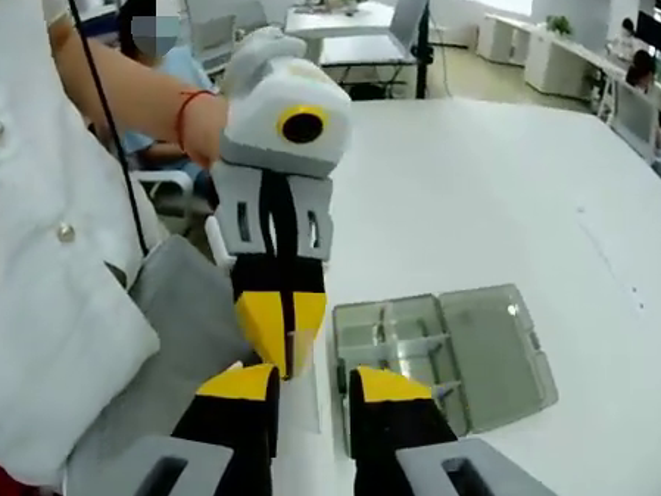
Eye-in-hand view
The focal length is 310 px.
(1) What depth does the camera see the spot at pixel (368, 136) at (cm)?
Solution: 64.2 centimetres
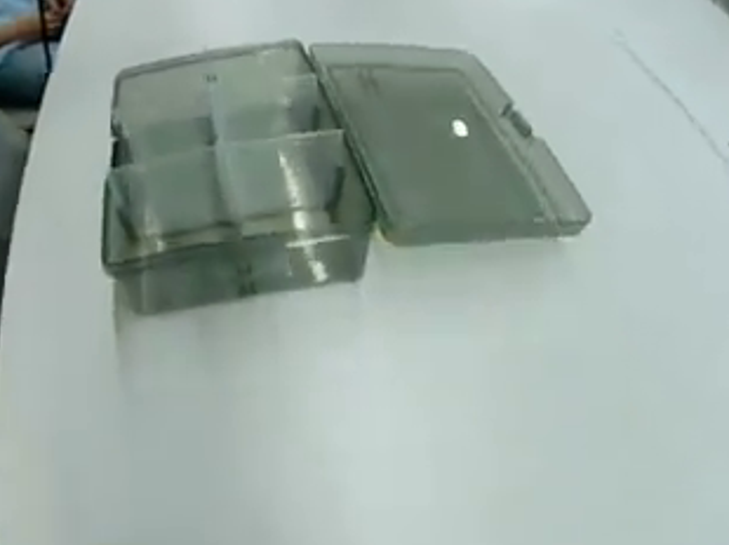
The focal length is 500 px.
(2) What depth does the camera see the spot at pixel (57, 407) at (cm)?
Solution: 18.7 centimetres
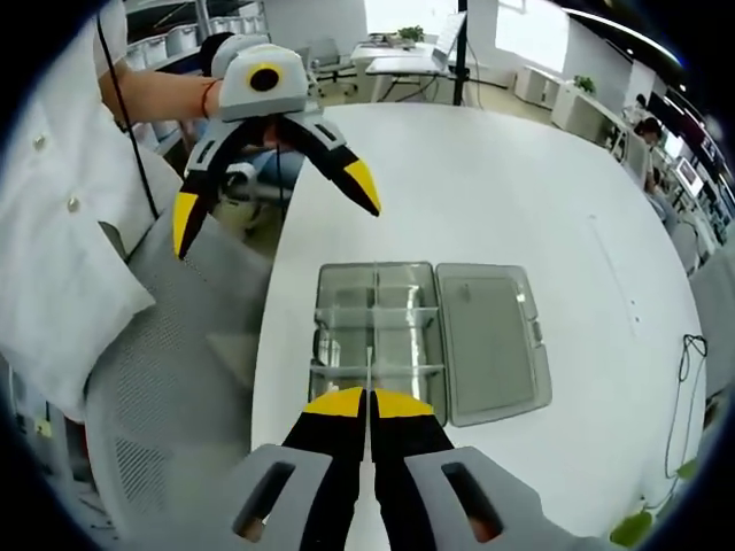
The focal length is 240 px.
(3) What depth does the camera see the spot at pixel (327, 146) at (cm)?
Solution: 17.8 centimetres
